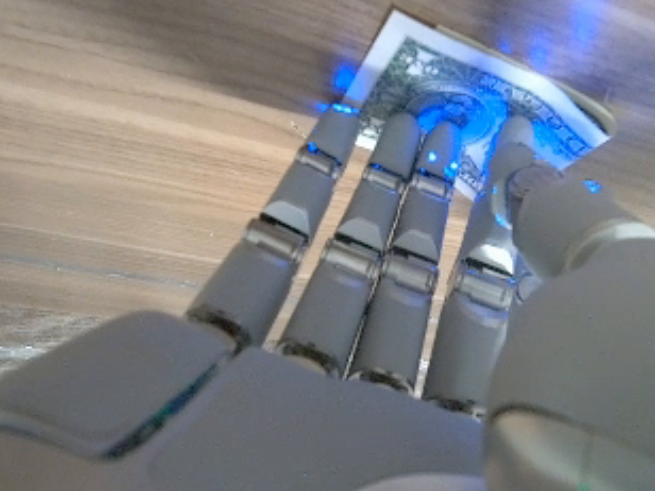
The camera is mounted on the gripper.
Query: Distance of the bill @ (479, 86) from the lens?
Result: Approx. 12.5 centimeters.
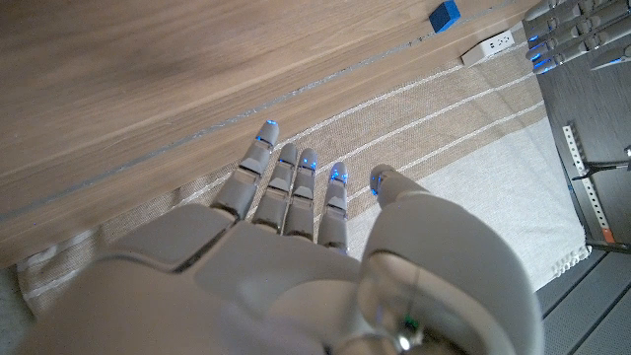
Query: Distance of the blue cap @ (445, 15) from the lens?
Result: Approx. 31.2 centimeters.
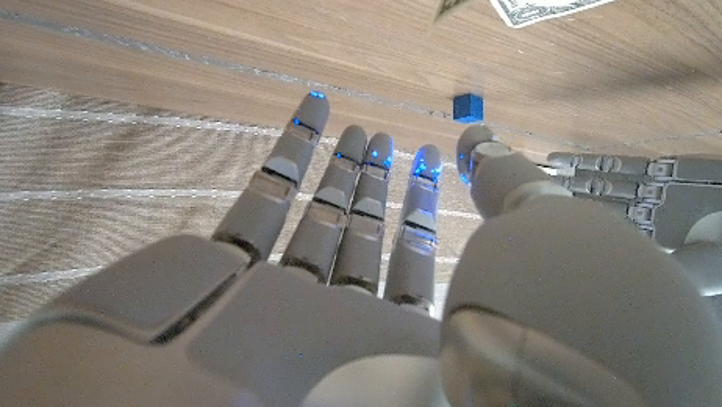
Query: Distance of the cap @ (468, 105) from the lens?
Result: Approx. 40.1 centimeters.
